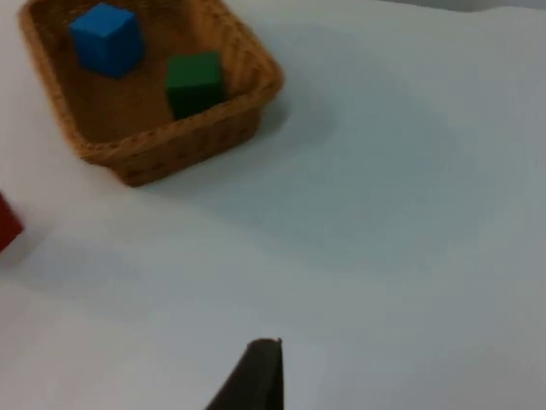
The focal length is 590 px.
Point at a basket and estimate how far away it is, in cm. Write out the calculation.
Location: (183, 146)
Opposite edges: (52, 106), (245, 25)
Apparent size = √((245 - 52)² + (106 - 25)²) = 209 px
Real size ≈ 19.7 cm
Depth = focal length · real size / apparent size = 590 · 19.7 / 209 = 55.6 cm
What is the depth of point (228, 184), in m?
0.54
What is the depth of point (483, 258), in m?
0.47
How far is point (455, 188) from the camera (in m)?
0.52
